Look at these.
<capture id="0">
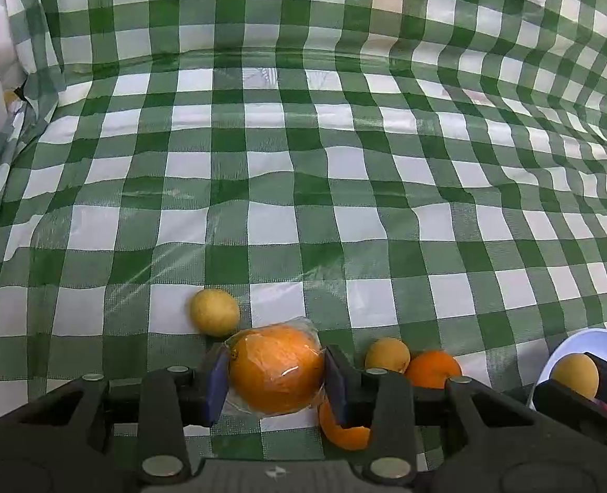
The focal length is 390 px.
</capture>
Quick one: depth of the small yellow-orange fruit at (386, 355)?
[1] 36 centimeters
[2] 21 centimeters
[2]
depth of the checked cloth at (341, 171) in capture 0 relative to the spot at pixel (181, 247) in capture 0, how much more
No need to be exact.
6 centimeters.
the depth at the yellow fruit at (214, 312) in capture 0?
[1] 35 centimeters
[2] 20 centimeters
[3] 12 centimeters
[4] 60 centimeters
[2]
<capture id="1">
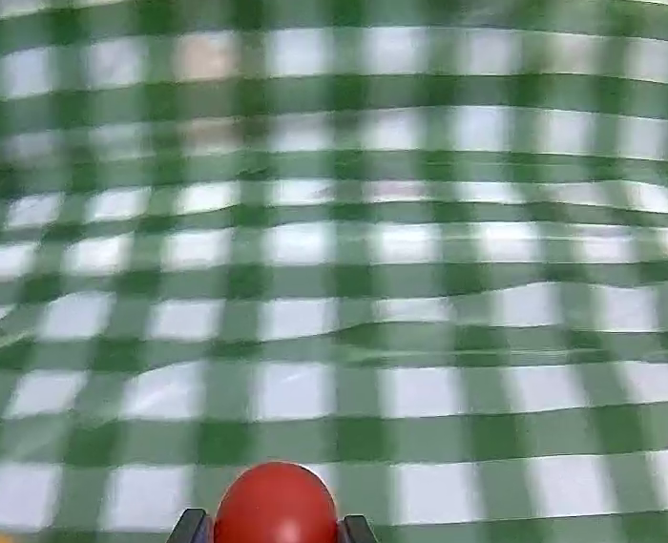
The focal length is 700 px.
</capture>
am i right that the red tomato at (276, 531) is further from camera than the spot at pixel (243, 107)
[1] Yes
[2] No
[2]
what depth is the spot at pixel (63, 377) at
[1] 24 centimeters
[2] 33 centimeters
[2]
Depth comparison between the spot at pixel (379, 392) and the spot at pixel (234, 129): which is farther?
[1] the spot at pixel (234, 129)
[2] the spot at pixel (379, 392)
[1]
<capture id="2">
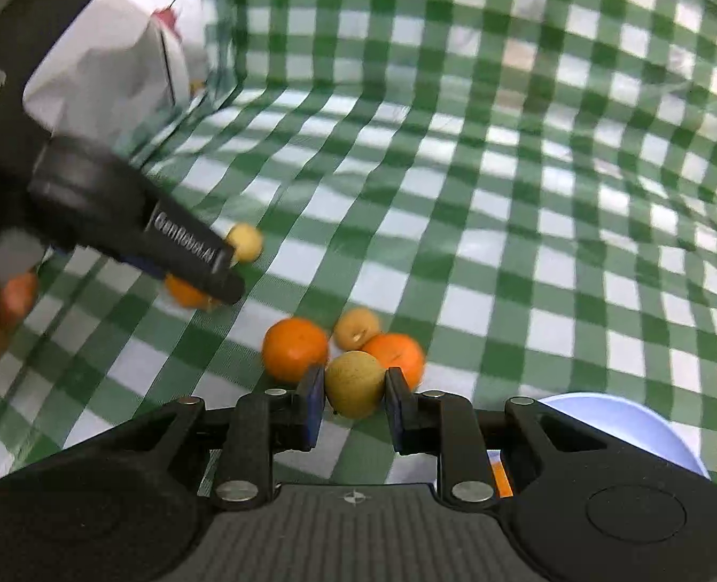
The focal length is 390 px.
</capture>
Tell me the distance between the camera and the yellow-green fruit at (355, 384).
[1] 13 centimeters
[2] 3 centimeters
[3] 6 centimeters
[1]
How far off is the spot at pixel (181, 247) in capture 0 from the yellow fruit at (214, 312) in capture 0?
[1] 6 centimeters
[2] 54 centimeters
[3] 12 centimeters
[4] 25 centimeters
[1]
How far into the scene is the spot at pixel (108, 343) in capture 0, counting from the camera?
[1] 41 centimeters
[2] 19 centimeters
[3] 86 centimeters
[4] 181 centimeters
[2]
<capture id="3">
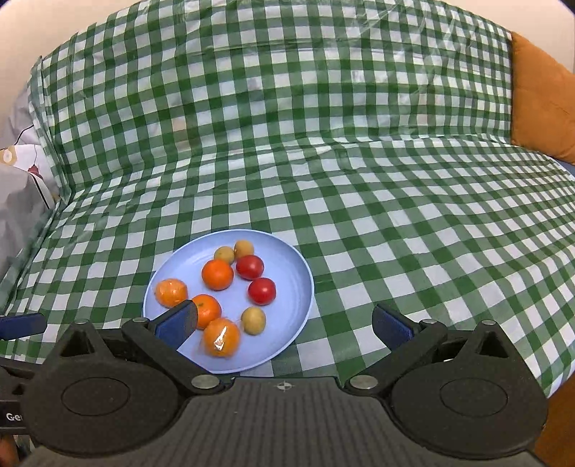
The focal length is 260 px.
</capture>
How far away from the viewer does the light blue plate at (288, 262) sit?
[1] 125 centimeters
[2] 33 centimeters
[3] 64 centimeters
[2]
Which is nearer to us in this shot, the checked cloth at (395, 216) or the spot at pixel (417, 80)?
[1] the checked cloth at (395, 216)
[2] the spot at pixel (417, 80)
[1]
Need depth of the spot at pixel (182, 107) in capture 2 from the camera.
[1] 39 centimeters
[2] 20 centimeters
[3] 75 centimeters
[1]
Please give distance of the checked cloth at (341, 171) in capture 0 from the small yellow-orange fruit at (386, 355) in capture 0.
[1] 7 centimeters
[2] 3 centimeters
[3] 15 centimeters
[3]
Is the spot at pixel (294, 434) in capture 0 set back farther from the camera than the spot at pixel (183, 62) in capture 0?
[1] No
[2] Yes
[1]
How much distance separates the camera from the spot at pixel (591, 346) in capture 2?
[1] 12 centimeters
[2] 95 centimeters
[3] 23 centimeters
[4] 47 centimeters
[3]
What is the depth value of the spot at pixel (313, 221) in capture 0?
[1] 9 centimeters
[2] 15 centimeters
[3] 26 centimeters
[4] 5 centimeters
[3]
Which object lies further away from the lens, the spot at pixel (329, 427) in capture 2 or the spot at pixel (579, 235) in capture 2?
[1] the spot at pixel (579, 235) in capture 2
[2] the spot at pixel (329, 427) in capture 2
[1]
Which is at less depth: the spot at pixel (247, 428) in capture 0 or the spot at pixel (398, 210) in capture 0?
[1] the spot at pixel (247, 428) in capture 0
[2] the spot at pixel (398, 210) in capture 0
[1]
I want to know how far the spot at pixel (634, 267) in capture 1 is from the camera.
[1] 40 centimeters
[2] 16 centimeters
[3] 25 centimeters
[1]
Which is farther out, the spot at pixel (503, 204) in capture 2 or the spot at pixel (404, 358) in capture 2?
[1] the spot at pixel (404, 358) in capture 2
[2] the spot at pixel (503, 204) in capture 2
[2]
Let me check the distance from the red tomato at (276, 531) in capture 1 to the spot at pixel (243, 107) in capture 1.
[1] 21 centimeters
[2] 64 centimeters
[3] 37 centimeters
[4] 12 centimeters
[3]
